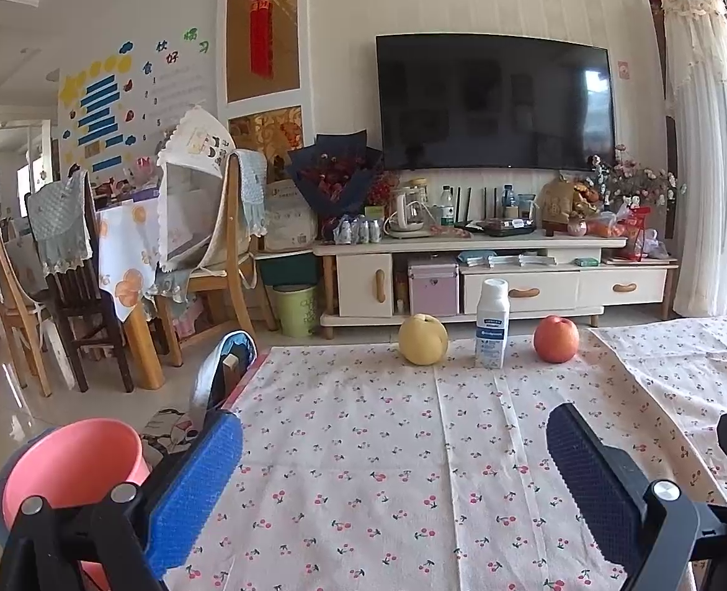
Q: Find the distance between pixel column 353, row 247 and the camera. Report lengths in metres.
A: 1.63 m
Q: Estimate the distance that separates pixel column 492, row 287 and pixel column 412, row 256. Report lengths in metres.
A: 1.16 m
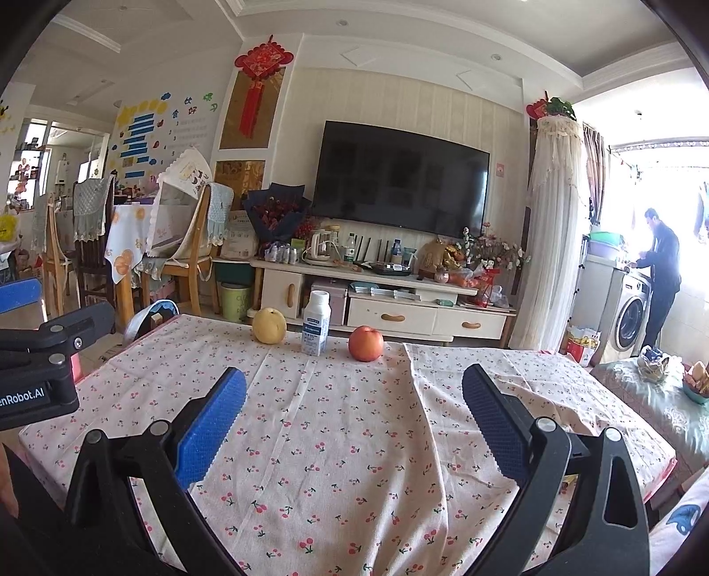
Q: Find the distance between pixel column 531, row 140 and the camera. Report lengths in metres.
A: 1.66 m
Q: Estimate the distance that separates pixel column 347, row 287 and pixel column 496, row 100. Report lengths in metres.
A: 1.97 m
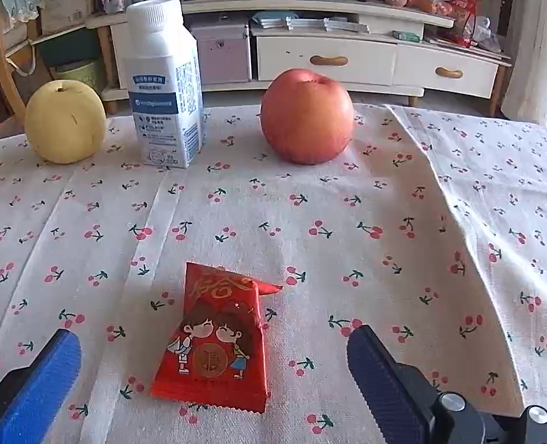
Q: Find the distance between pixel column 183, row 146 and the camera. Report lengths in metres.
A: 0.26 m
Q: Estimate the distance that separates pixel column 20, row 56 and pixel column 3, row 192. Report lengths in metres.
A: 1.30 m
